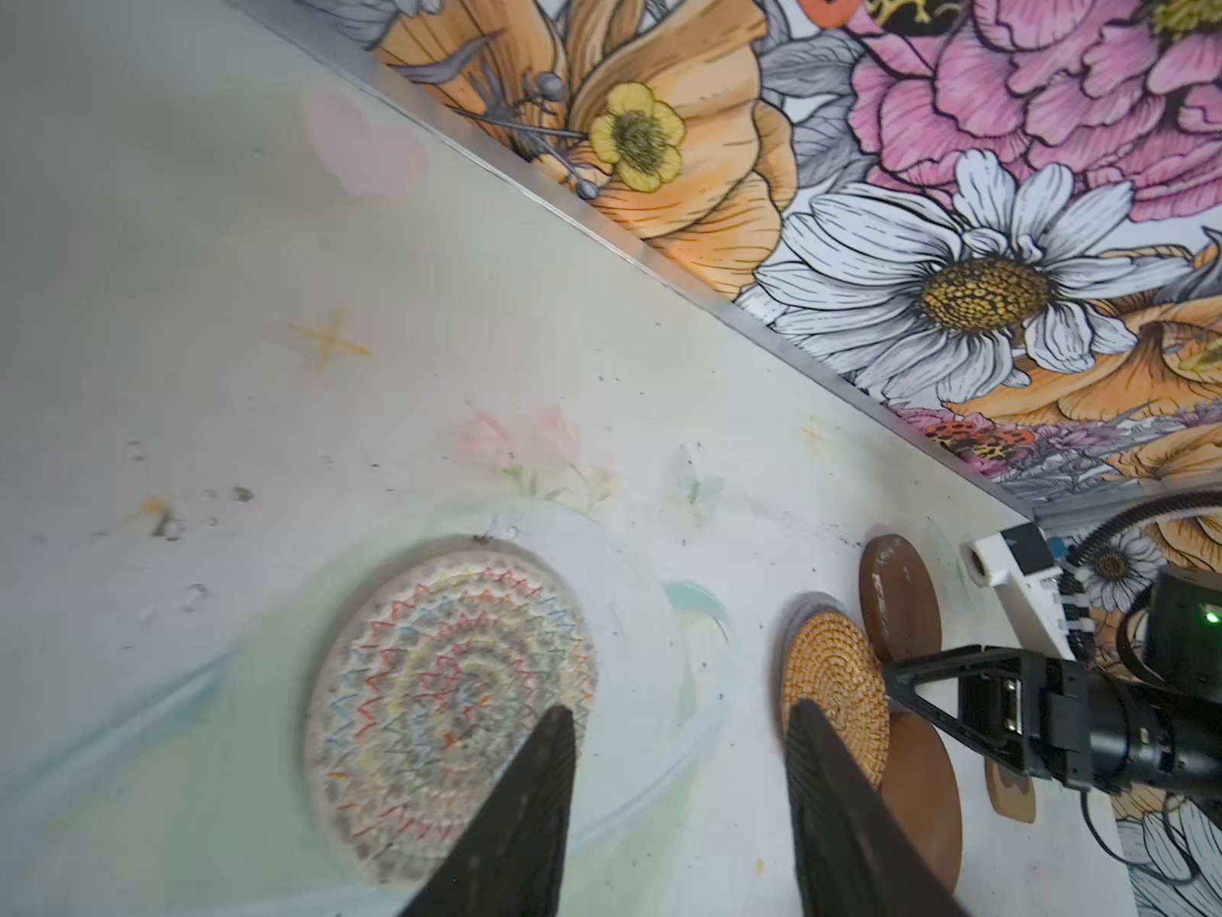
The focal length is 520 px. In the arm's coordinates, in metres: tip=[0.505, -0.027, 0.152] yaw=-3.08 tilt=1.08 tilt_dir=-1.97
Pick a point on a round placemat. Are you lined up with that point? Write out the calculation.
Round placemat: pixel (460, 651)
Going straight down, the gripper lands at: (441, 723)
Error right in the picture ≈ 0.003 m
Error up in the picture ≈ 0.023 m
Picture right, in the arm's axes = (cos(yaw), sin(yaw)) = (cos(-3.08), sin(-3.08)) = (-0.998, -0.062)
Picture up, in the arm's axes = (-sin(yaw), cos(yaw)) = (0.062, -0.998)
Move = error right · picture right + error up · picture up = 0.003 · (-0.998, -0.062) + 0.023 · (0.062, -0.998) = (-0.002, -0.023) m
Target = tip + move = (0.505, -0.027) + (-0.002, -0.023) = (0.503, -0.050) m
Distance to move = √((-0.002)² + (-0.023)²) = 0.023 m
Lined up (within 0.02 m)? 0.023 ≥ 0.02, so no
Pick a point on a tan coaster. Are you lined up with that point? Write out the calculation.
Tan coaster: pixel (919, 785)
Going straight down, the gripper lands at: (441, 723)
Error right in the picture ≈ 0.334 m
Error up in the picture ≈ -0.045 m
Picture right, in the arm's axes = (cos(yaw), sin(yaw)) = (cos(-3.08), sin(-3.08)) = (-0.998, -0.062)
Picture up, in the arm's axes = (-sin(yaw), cos(yaw)) = (0.062, -0.998)
Move = error right · picture right + error up · picture up = 0.334 · (-0.998, -0.062) + (-0.045) · (0.062, -0.998) = (-0.336, 0.024) m
Target = tip + move = (0.505, -0.027) + (-0.336, 0.024) = (0.169, -0.003) m
Distance to move = √((-0.336)² + 0.024²) = 0.337 m
Lined up (within 0.02 m)? 0.337 ≥ 0.02, so no
